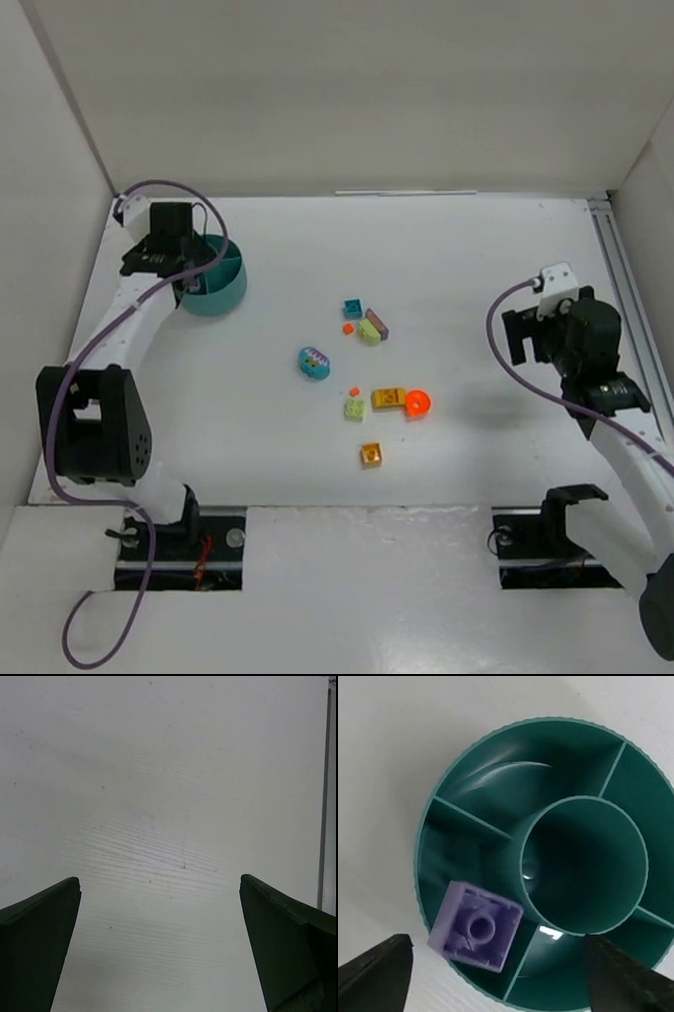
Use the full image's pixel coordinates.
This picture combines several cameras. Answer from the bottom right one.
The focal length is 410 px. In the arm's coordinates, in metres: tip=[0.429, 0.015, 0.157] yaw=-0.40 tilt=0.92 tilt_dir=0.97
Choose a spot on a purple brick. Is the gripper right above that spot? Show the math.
Purple brick: at (476, 926)
Spot straight below the gripper: (473, 932)
Gap right in the picture ≈ 0.003 m
Gap up in the picture ≈ 0.003 m
Picture right, in the arm's axes = (cos(yaw), sin(yaw)) = (cos(-0.40), sin(-0.40)) = (0.921, -0.389)
Picture up, in the arm's axes = (-sin(yaw), cos(yaw)) = (0.389, 0.921)
Move = gap right · picture right + gap up · picture up = 0.003 · (0.921, -0.389) + 0.003 · (0.389, 0.921) = (0.004, 0.002) m
New position = tip + move = (0.429, 0.015) + (0.004, 0.002) = (0.433, 0.017) m
Length of the move = √(0.004² + 0.002²) = 0.004 m
Lined up (within 0.02 m)? 0.004 < 0.02, so yes
